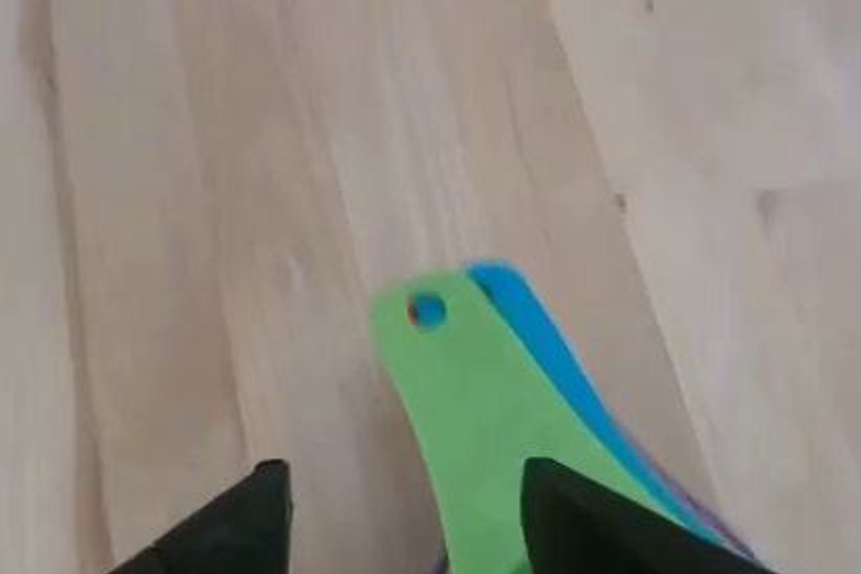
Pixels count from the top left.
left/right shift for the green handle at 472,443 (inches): right: 0.8
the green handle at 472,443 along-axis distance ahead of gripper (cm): 3.9
